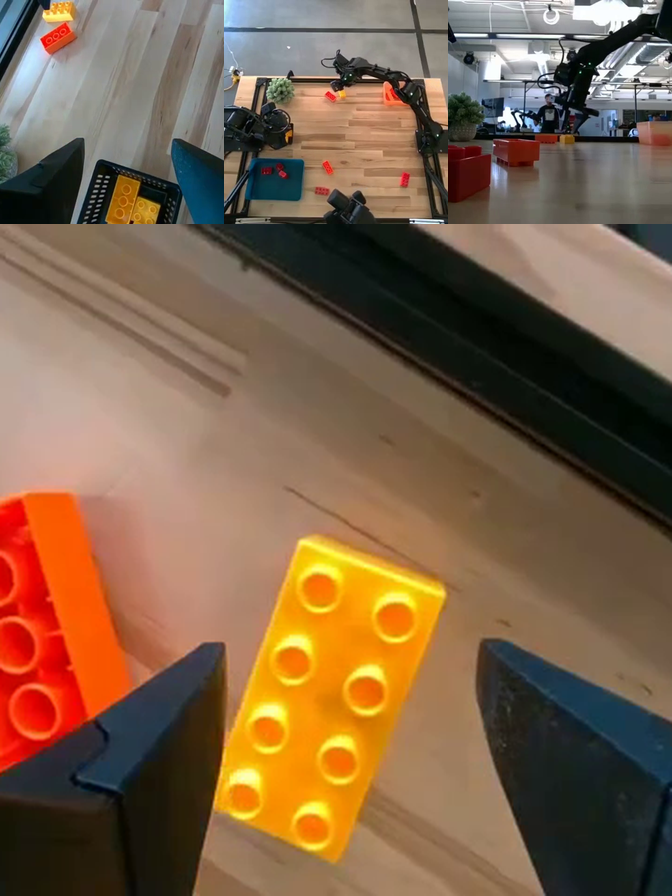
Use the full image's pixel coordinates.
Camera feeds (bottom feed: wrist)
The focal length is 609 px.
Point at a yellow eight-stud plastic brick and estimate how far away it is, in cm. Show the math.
Location: (327, 689)
Opposite edges: (270, 834), (376, 559)
Size in the image = sqrt((376 - 270)**2 + (834 - 559)**2) = 295 px
Real size ~ 6.3 cm
Depth = focal length * real size / size in the image = 609 * 6.3 / 295 = 13.0 cm
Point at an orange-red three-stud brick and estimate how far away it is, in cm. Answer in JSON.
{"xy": [21, 635], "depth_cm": 13.9}
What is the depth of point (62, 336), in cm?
15.2
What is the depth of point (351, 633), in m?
0.125
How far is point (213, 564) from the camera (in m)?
0.151
